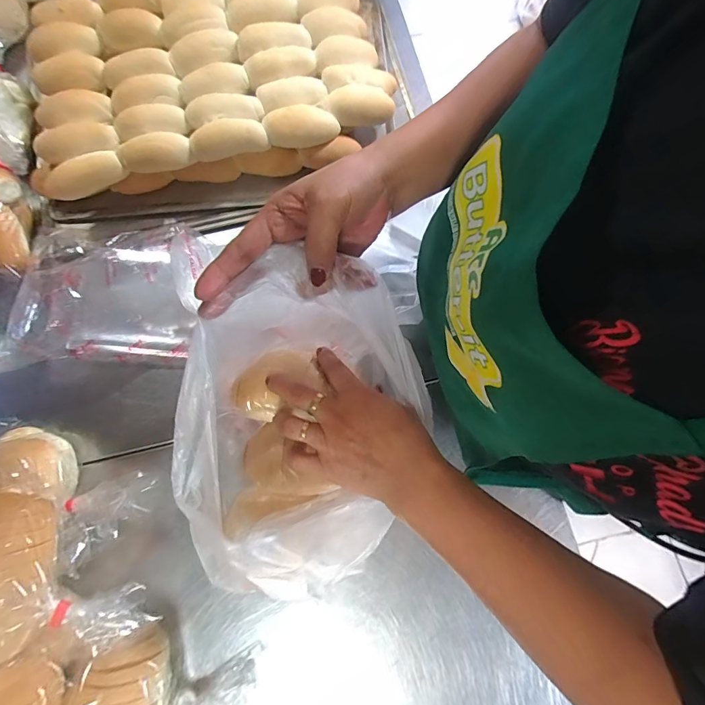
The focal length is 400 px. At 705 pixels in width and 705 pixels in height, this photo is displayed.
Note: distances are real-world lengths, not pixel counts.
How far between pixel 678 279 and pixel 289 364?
30.5cm

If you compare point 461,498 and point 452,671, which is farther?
point 452,671

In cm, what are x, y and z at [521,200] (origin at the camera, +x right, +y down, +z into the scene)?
(9.1, -8.2, 20.5)

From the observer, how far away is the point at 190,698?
1.368 ft

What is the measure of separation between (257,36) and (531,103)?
41.4cm

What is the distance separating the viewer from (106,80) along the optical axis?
0.458 m

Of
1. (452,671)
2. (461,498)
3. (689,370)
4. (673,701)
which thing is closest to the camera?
(689,370)

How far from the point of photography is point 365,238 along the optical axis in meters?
0.299

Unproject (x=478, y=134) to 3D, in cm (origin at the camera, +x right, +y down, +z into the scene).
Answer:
(9.9, -17.3, 29.8)

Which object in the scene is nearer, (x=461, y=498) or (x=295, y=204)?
(x=295, y=204)

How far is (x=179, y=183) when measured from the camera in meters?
0.490

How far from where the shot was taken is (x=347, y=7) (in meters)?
0.488

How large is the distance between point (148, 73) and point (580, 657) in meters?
0.655

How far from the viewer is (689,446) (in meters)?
0.163

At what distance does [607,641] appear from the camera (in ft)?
0.761

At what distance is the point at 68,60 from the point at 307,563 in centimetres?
59.1

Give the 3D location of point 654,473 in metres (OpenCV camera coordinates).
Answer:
(0.142, 0.056, 0.191)

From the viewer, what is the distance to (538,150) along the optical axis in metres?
0.195

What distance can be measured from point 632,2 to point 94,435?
1.862ft

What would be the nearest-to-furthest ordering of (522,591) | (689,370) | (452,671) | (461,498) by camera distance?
(689,370), (522,591), (461,498), (452,671)

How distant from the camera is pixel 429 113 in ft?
0.981

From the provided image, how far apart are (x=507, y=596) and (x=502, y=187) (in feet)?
0.824

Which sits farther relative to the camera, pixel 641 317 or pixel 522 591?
pixel 522 591
